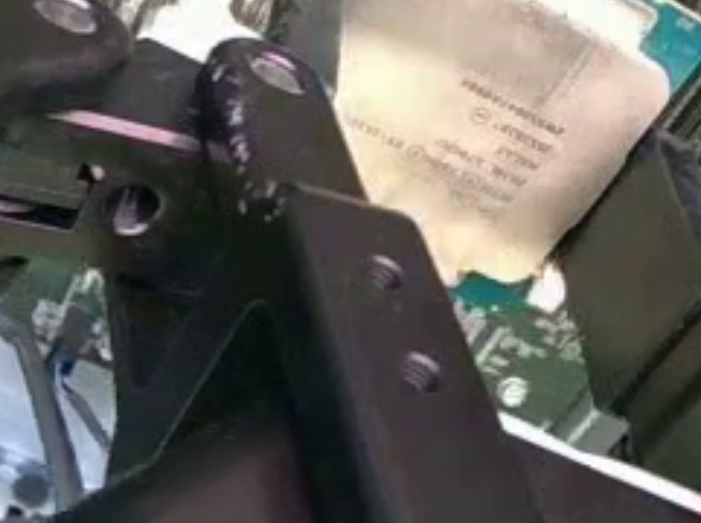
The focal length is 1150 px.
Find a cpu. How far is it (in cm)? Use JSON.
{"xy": [498, 111], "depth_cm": 14.5}
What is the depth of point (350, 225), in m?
0.090
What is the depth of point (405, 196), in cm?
15.1
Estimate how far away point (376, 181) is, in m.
0.150
